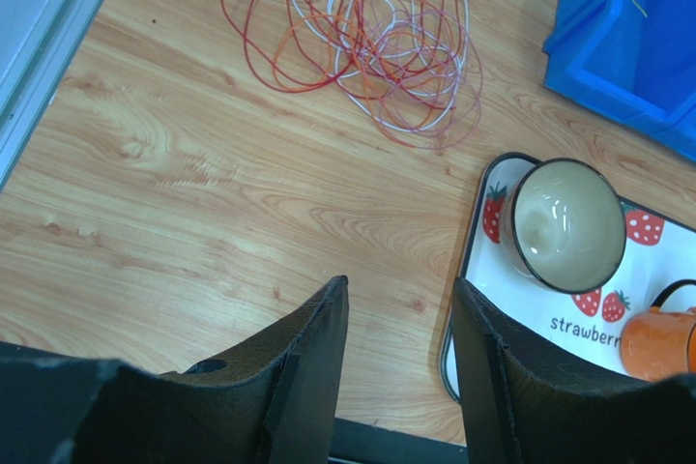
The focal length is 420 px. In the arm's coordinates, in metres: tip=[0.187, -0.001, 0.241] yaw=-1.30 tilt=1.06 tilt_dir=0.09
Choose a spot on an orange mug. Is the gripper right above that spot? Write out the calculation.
Orange mug: at (675, 343)
Where the gripper would land: (317, 293)
Offset right in the picture ~ 0.338 m
Offset up in the picture ~ -0.043 m
Picture right, in the arm's axes = (cos(yaw), sin(yaw)) = (cos(-1.30), sin(-1.30)) = (0.267, -0.964)
Picture up, in the arm's axes = (-sin(yaw), cos(yaw)) = (0.964, 0.267)
Move = offset right * picture right + offset up * picture up = 0.338 * (0.267, -0.964) + (-0.043) * (0.964, 0.267) = (0.049, -0.337) m
Target = tip + move = (0.187, -0.001) + (0.049, -0.337) = (0.236, -0.338) m
Length of the move = sqrt(0.049**2 + (-0.337)**2) = 0.341 m
Lined up (within 0.02 m)? 0.341 >= 0.02, so no
